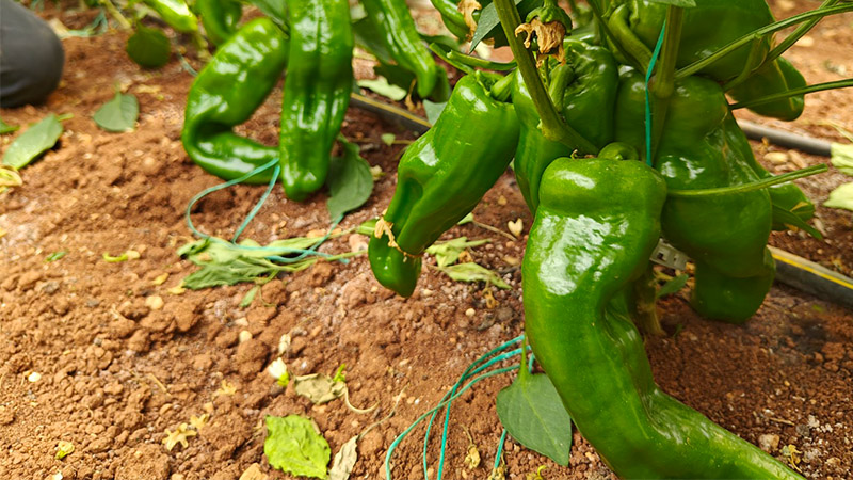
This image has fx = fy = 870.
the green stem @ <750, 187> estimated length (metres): 0.08
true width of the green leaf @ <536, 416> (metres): 0.04
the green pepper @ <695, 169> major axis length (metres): 0.15
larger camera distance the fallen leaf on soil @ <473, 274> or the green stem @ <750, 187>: fallen leaf on soil
